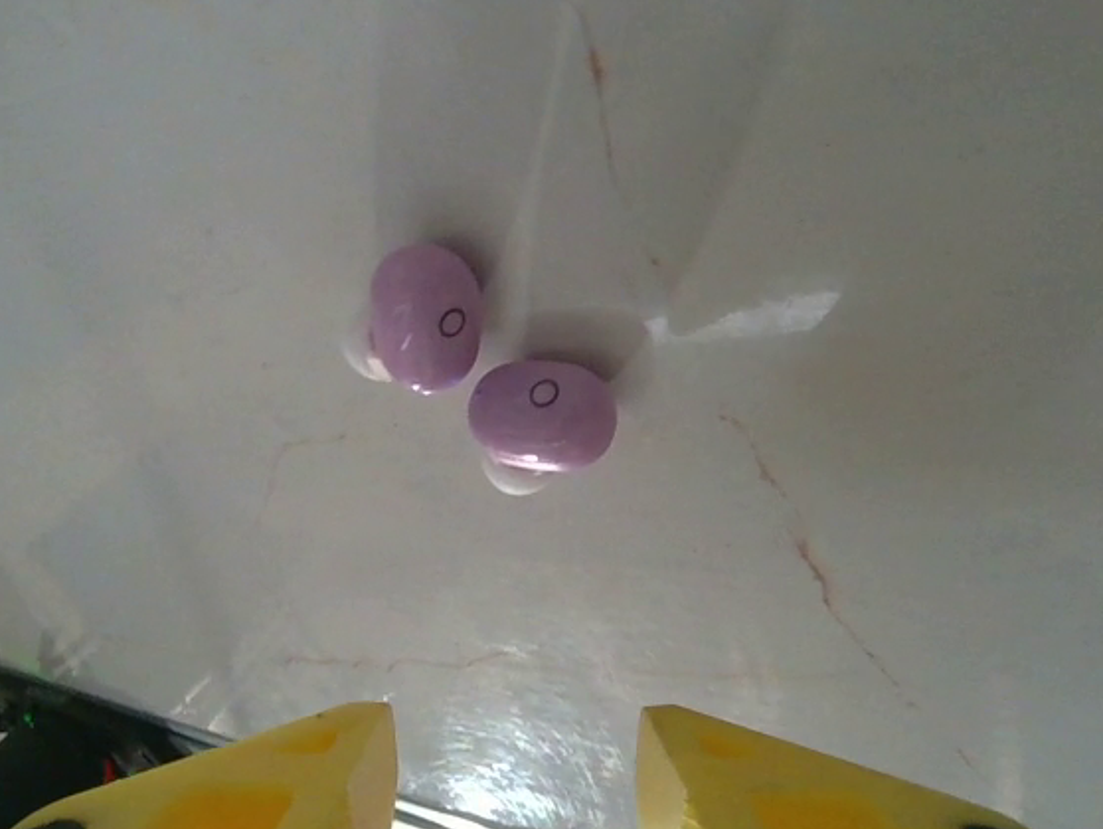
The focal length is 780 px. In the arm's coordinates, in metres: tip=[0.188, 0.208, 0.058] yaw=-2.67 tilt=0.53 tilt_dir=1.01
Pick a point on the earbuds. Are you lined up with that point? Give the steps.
Earbuds: pixel (544, 408)
Where the gripper would land: (643, 509)
Offset right in the image ≈ -0.013 m
Offset up in the image ≈ 0.022 m
Image right, in the arm's axes = (cos(yaw), sin(yaw)) = (cos(-2.67), sin(-2.67)) = (-0.891, -0.454)
Image up, in the arm's axes = (-sin(yaw), cos(yaw)) = (0.454, -0.891)
Move = offset right × image right + offset up × image up = -0.013 × (-0.891, -0.454) + 0.022 × (0.454, -0.891) = (0.022, -0.014) m
New position = tip + move = (0.188, 0.208) + (0.022, -0.014) = (0.210, 0.194) m
Length of the move = √(0.022² + (-0.014)²) = 0.026 m
Lined up (within 0.02 m)? 0.026 ≥ 0.02, so no
